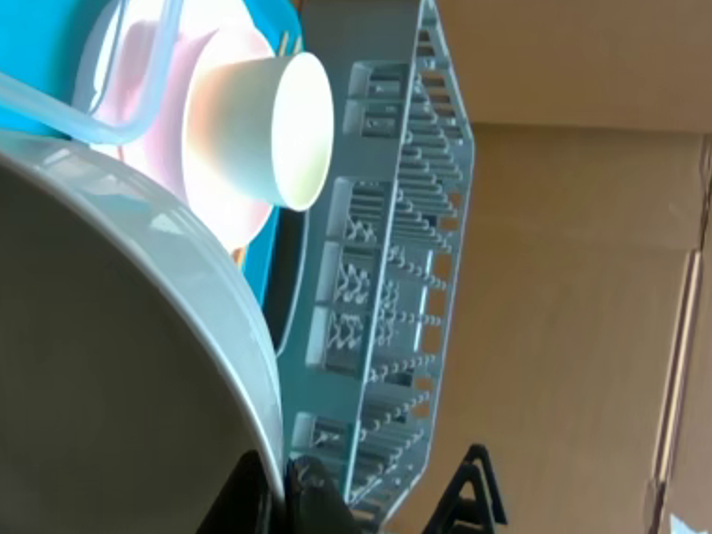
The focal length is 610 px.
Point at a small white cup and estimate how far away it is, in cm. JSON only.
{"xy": [261, 109], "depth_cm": 27.3}
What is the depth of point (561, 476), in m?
1.049
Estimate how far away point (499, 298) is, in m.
1.126
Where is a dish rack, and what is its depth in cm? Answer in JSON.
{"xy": [368, 308], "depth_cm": 47.3}
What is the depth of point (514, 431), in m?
1.087
